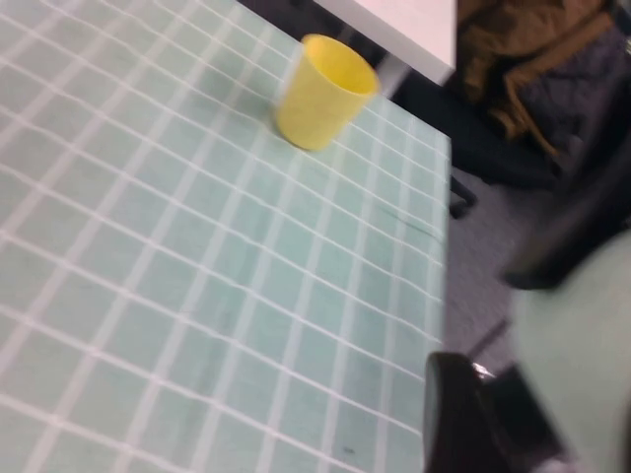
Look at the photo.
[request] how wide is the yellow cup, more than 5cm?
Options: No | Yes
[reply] Yes
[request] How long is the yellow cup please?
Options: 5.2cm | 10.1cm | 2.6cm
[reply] 10.1cm
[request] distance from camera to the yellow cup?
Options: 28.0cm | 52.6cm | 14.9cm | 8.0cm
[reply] 52.6cm
